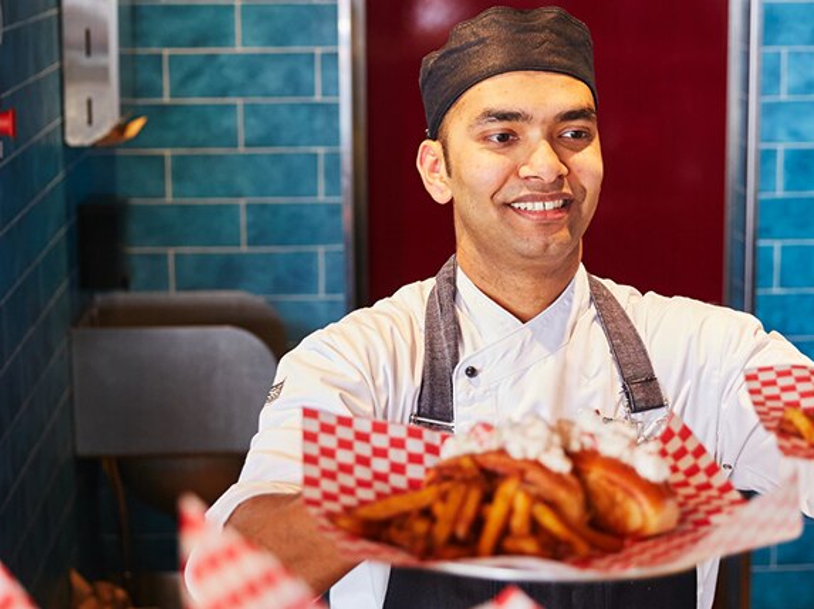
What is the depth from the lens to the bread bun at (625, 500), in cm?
163.5
